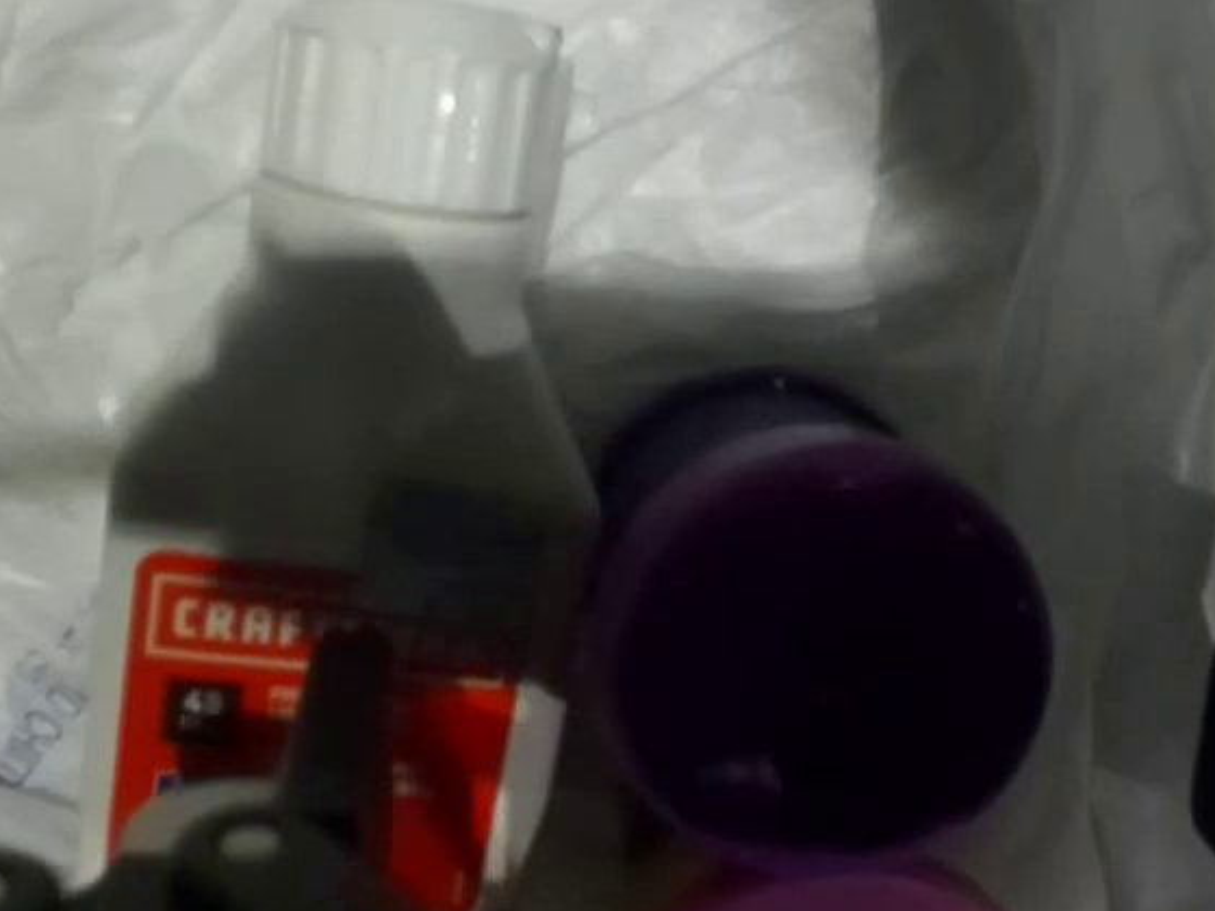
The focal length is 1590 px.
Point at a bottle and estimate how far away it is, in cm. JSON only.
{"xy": [348, 480], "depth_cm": 20.2}
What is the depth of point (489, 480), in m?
0.199
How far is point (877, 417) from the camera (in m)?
0.203
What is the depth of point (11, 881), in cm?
11.0
